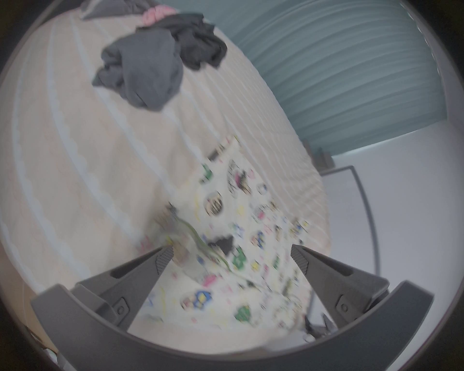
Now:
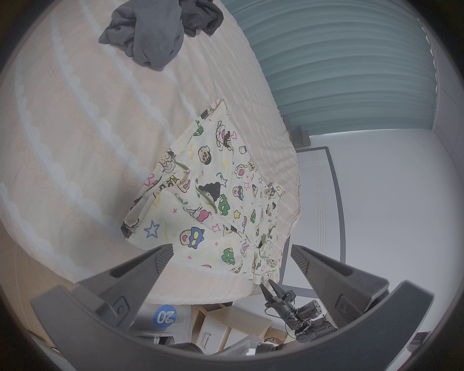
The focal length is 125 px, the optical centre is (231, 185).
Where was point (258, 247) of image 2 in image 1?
[282, 294]
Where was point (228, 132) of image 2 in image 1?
[242, 171]
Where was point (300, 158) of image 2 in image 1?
[325, 183]
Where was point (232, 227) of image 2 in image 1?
[248, 282]
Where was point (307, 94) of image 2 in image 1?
[324, 113]
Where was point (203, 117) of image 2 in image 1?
[211, 159]
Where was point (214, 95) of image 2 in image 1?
[225, 131]
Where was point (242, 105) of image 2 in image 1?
[257, 137]
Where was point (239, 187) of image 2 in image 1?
[259, 233]
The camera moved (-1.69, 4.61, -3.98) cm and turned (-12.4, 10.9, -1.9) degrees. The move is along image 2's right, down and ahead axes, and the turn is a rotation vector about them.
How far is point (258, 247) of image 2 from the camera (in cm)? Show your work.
Match in image 1: (282, 294)
Lens distortion: too large to triangulate
Depth ≈ 44.0 cm
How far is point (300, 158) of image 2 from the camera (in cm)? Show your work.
Match in image 1: (325, 183)
Lens distortion: too large to triangulate
Depth ≈ 133.0 cm
